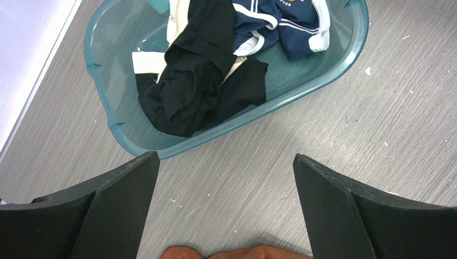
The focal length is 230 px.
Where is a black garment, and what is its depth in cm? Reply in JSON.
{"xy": [186, 103], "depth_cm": 28.3}
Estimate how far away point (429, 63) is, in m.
0.32
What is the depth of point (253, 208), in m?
0.37
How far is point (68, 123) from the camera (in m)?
0.46
